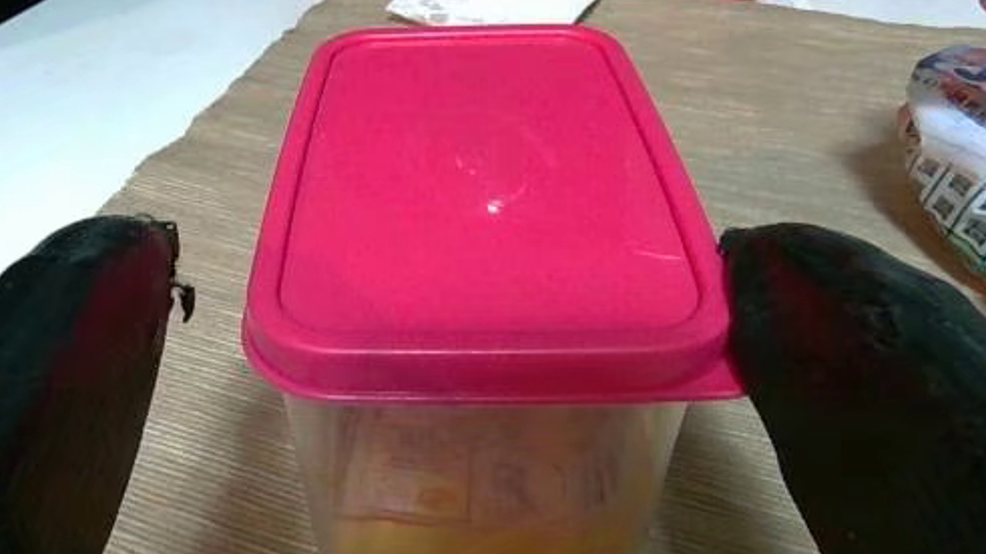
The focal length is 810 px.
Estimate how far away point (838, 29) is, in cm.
30.2
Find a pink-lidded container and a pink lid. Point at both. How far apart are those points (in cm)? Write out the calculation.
Pink-lidded container: pixel (486, 314), depth ≈ 9.6 cm
Pink lid: pixel (486, 233), depth ≈ 10.8 cm
Gap across the image ≈ 0.9 cm
Depth gap = 10.8 − 9.6 = 1.2 cm
Total distance = √(gap across the image² + depth gap²) = √(0.9² + 1.2²) = 1.5 cm
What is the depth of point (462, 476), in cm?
10.8
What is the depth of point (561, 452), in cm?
10.3
